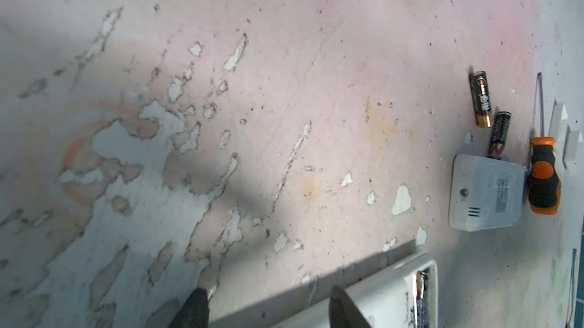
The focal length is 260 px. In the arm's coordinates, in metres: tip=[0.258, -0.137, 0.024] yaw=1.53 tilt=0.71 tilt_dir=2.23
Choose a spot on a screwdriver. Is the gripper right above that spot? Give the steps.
Screwdriver: pixel (544, 184)
Spot straight below the gripper: (241, 279)
Gap right in the picture: about 0.359 m
Gap up in the picture: about 0.006 m
Picture right, in the arm's axes = (cos(yaw), sin(yaw)) = (cos(1.53), sin(1.53)) = (0.041, 0.999)
Picture up, in the arm's axes = (-sin(yaw), cos(yaw)) = (-0.999, 0.041)
Move = gap right * picture right + gap up * picture up = 0.359 * (0.041, 0.999) + 0.006 * (-0.999, 0.041) = (0.009, 0.359) m
Goal = tip + move = (0.258, -0.137) + (0.009, 0.359) = (0.267, 0.222) m
Length of the move = sqrt(0.009^2 + 0.359^2) = 0.359 m
Lined up (within 0.02 m)? 0.359 >= 0.02, so no
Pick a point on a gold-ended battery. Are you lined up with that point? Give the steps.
Gold-ended battery: pixel (478, 81)
Spot straight below the gripper: (241, 279)
Gap right in the picture: about 0.206 m
Gap up in the picture: about 0.094 m
Picture right, in the arm's axes = (cos(yaw), sin(yaw)) = (cos(1.53), sin(1.53)) = (0.041, 0.999)
Picture up, in the arm's axes = (-sin(yaw), cos(yaw)) = (-0.999, 0.041)
Move = gap right * picture right + gap up * picture up = 0.206 * (0.041, 0.999) + 0.094 * (-0.999, 0.041) = (-0.085, 0.210) m
Goal = tip + move = (0.258, -0.137) + (-0.085, 0.210) = (0.173, 0.073) m
Length of the move = sqrt((-0.085)^2 + 0.210^2) = 0.227 m
Lined up (within 0.02 m)? 0.227 >= 0.02, so no
